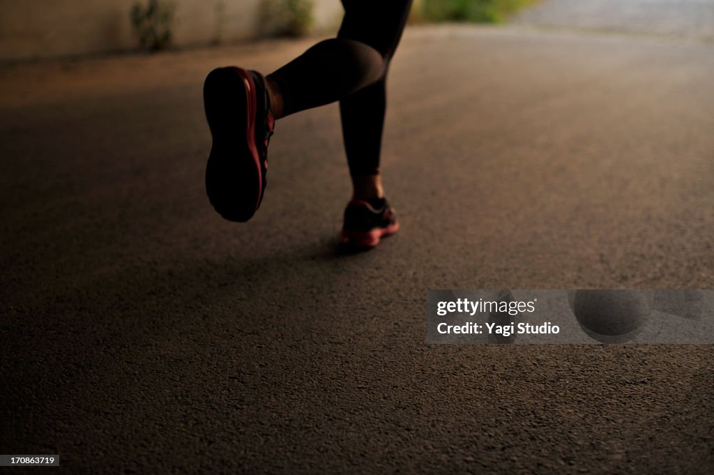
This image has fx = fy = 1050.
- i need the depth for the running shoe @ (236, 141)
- roughly 1781 millimeters
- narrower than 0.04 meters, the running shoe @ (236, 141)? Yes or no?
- no
